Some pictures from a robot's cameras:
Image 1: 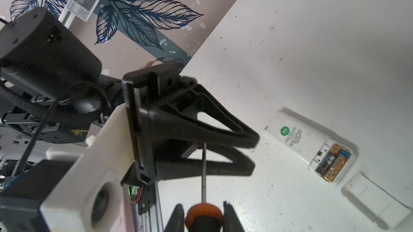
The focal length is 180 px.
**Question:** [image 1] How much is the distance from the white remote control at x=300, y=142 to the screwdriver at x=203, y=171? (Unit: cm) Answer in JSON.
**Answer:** {"estimate_cm": 20.5}

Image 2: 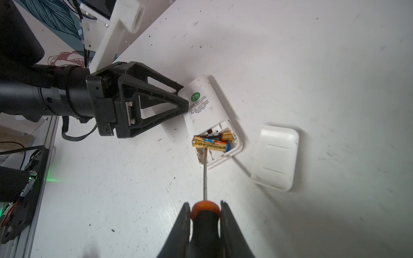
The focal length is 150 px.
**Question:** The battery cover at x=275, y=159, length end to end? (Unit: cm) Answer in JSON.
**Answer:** {"estimate_cm": 5.5}

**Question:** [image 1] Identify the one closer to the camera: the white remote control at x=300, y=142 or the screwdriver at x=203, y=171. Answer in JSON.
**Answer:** {"estimate": "screwdriver"}

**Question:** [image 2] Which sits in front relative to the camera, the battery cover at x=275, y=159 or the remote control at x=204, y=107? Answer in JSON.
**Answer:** {"estimate": "battery cover"}

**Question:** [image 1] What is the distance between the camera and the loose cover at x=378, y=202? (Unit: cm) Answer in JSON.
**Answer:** {"estimate_cm": 21.4}

